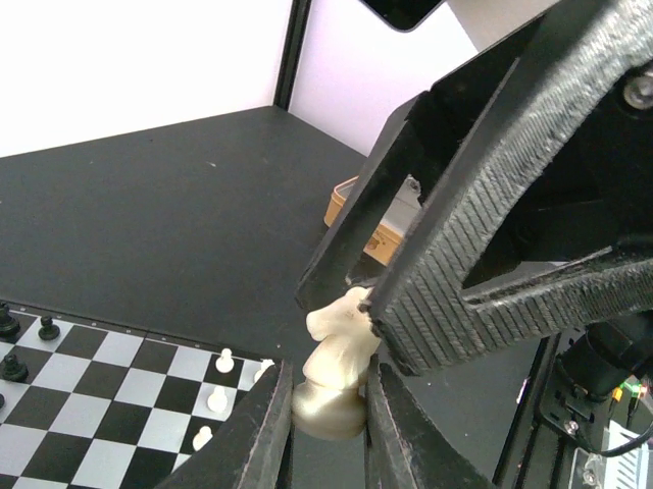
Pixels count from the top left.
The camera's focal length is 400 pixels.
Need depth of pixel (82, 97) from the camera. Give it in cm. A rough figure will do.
61
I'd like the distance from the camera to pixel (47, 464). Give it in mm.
278
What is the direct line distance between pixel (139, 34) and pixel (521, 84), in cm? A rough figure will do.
72
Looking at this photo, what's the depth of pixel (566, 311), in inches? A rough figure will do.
3
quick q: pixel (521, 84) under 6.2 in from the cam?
yes
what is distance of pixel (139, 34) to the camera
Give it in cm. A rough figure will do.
63
